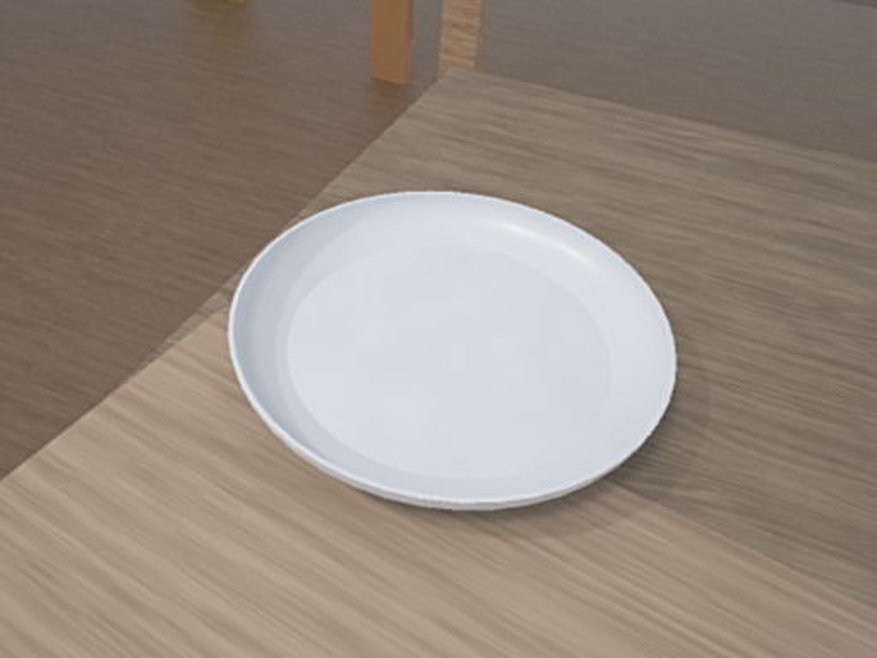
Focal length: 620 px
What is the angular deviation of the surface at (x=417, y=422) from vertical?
90 degrees
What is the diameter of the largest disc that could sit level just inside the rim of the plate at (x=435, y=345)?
9 in
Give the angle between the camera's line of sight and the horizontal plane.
44 degrees
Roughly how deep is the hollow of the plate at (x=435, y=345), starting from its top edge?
1 in
